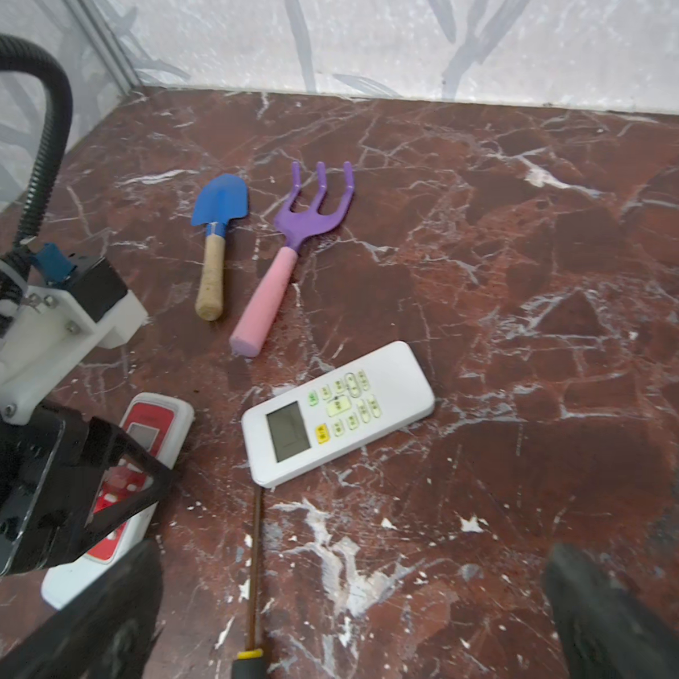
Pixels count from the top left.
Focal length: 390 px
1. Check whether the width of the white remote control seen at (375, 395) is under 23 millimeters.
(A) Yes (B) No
B
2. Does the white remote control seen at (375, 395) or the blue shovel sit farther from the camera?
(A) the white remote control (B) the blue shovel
B
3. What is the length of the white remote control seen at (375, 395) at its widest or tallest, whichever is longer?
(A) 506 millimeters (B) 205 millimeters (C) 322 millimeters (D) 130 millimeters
D
